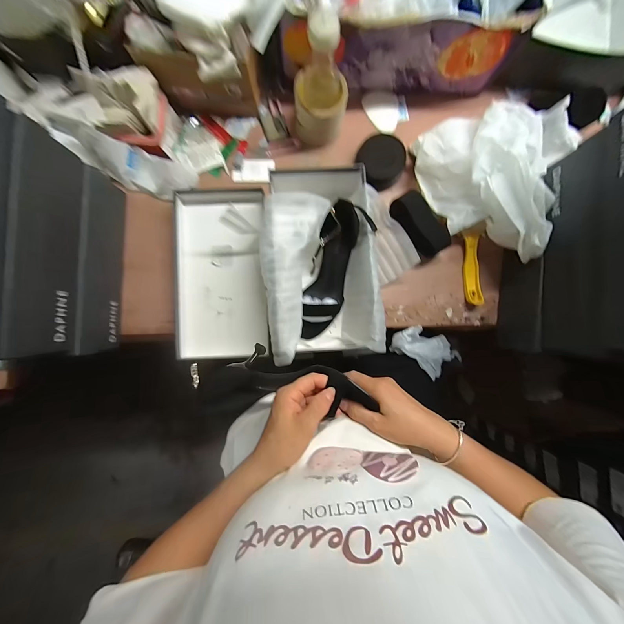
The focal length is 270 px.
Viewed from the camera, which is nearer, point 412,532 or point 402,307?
point 412,532

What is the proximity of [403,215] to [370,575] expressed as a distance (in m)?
0.482

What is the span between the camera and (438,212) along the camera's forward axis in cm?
48.0

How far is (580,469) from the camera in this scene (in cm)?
72.9

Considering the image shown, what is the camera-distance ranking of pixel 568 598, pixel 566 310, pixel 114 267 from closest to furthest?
1. pixel 568 598
2. pixel 566 310
3. pixel 114 267

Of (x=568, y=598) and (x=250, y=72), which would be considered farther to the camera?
(x=250, y=72)

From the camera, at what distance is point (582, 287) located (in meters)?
0.362

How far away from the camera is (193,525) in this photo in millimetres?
286

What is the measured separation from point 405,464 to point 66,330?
0.488 metres

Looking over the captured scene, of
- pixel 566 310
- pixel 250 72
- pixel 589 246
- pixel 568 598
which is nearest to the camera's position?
pixel 568 598

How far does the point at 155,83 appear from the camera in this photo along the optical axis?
1.411ft

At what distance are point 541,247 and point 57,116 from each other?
0.775m

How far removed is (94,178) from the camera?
0.433 m

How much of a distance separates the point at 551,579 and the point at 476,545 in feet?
0.146

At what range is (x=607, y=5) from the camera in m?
0.514

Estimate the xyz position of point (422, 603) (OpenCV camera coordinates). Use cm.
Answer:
(6.9, 18.2, 16.7)

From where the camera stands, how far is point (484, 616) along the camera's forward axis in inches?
6.32

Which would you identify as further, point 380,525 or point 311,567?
point 380,525

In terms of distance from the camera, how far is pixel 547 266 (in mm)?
414

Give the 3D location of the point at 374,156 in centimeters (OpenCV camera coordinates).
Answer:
(11.6, -29.0, 49.5)

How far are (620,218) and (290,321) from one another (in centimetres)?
42.8

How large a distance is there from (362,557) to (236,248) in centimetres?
46.5

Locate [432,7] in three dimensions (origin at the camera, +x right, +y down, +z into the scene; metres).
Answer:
(0.177, -0.450, 0.393)
